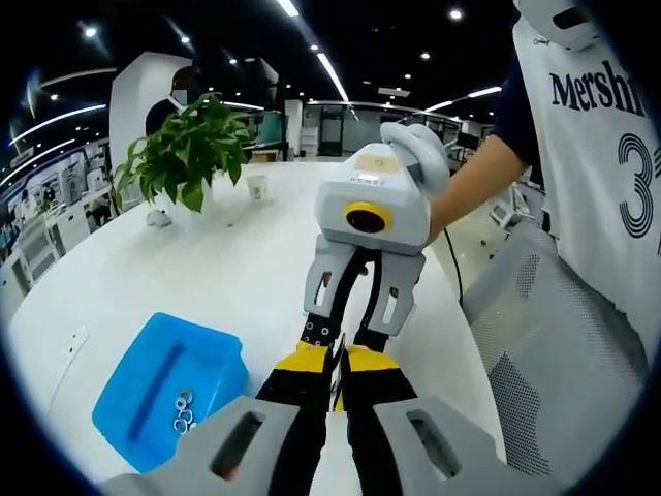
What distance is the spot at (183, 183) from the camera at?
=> 38.5 cm
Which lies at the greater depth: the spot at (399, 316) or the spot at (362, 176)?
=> the spot at (399, 316)
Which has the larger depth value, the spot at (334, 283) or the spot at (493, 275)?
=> the spot at (493, 275)
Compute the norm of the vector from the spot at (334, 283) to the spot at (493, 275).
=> 25.2 cm
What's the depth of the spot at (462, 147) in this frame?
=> 366.1 cm
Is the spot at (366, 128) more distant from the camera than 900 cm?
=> no
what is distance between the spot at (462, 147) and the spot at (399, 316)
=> 494.7 cm
